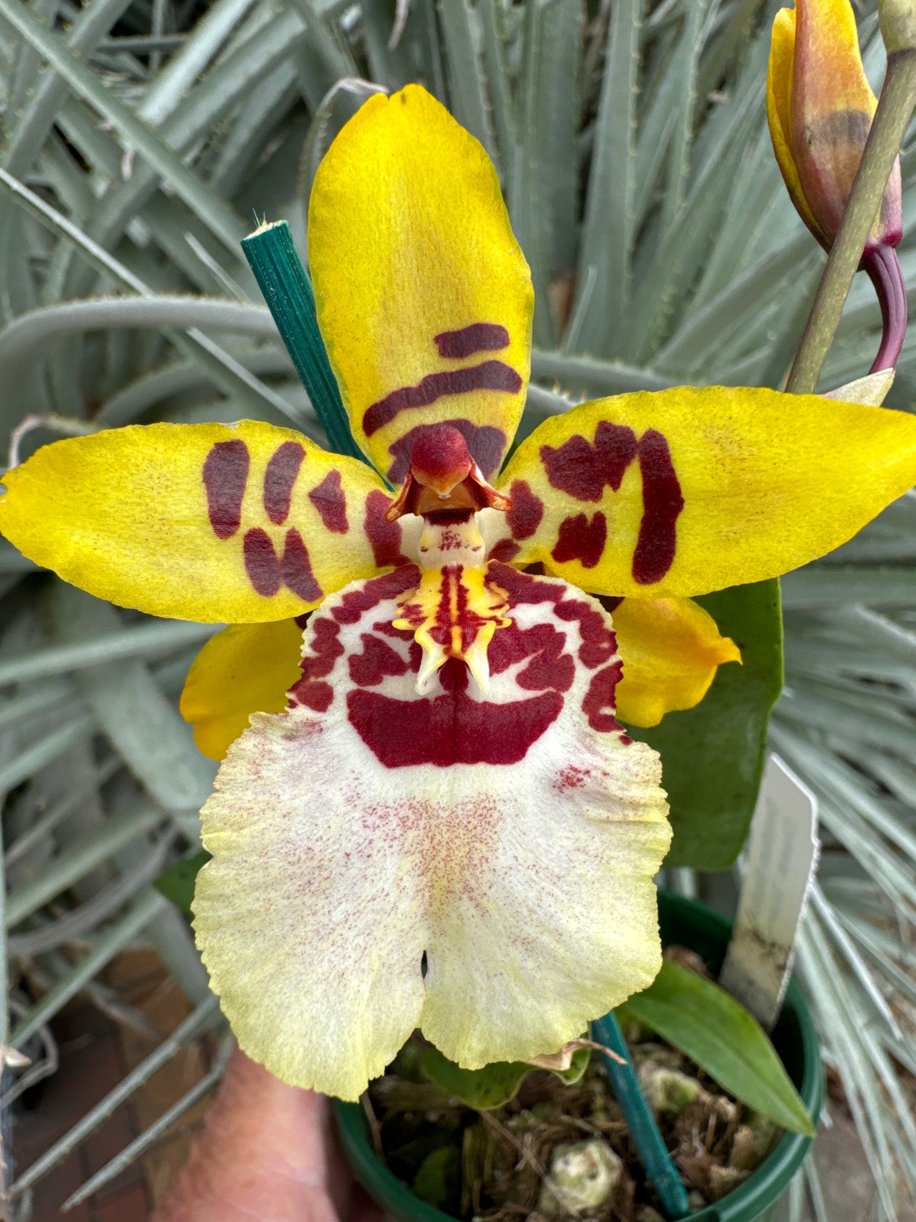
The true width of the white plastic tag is 0.013 m.
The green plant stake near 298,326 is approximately 0.006 m in width.
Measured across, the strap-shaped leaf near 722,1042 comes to 0.015 m.
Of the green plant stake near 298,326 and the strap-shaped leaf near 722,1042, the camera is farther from the strap-shaped leaf.
